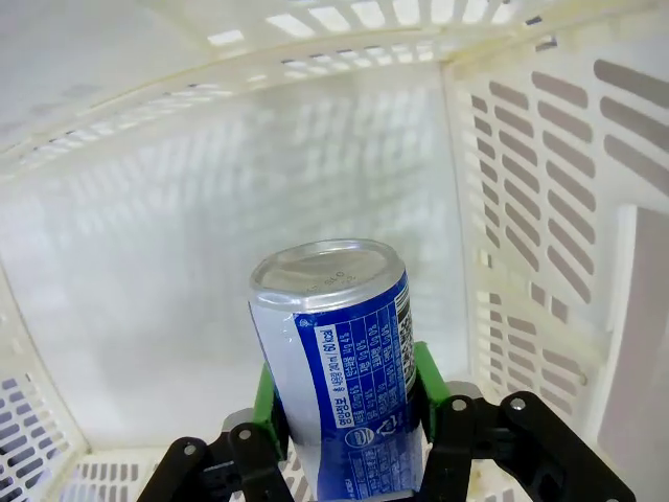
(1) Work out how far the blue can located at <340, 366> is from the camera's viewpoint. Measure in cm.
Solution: 10.3 cm.
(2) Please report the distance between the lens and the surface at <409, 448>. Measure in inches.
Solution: 4.6 in.
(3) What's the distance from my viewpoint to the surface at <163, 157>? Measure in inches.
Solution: 7.7 in.
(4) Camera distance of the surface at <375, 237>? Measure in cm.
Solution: 22.0 cm.
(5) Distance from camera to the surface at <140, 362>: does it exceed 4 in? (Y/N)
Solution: Y.
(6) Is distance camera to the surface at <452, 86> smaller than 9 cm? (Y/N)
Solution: N.
